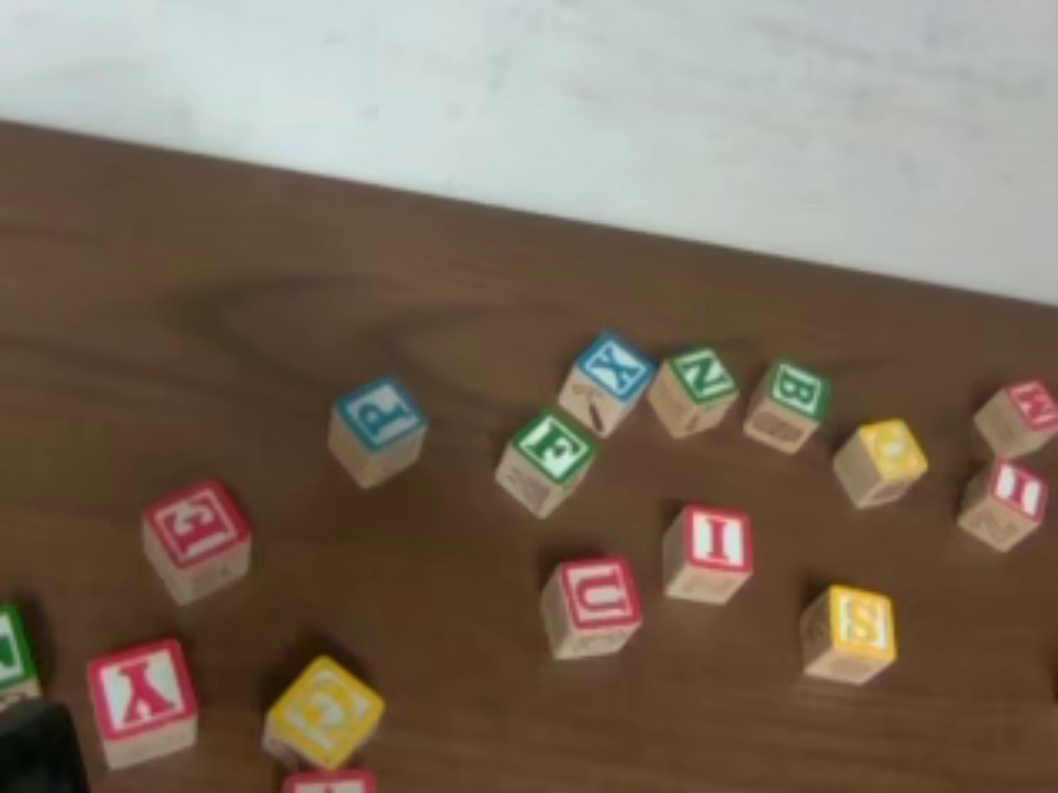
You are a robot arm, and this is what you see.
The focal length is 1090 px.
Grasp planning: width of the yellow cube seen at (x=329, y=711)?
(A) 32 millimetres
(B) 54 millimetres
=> A
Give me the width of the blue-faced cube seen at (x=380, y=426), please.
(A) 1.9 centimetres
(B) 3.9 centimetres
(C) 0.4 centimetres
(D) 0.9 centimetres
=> B
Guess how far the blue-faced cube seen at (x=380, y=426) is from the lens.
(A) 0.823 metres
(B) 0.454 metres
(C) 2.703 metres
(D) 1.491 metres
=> B
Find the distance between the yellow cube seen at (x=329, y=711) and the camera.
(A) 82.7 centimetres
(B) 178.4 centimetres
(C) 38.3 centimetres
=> C
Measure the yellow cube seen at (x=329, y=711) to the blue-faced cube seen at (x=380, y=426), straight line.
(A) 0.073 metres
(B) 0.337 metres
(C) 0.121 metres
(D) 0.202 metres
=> C
